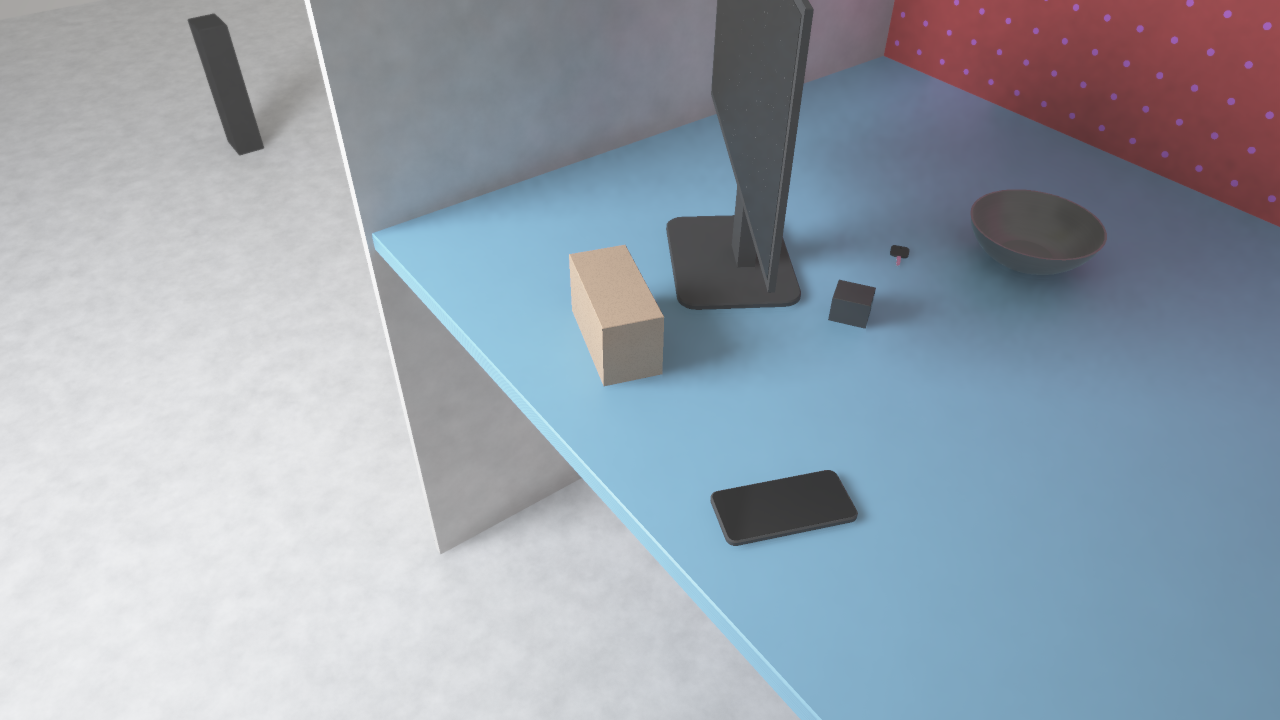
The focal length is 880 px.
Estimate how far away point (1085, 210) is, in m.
1.27
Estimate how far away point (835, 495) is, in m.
0.93
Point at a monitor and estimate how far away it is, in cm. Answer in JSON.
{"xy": [758, 157], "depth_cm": 100.8}
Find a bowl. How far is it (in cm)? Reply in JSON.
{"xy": [1036, 231], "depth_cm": 131.2}
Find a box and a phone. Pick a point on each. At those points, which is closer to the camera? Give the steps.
Box: pixel (616, 315), depth ≈ 102.6 cm
Phone: pixel (782, 507), depth ≈ 92.1 cm
Comparison: 92.1 < 102.6
Closer to the camera: phone
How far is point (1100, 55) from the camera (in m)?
1.47
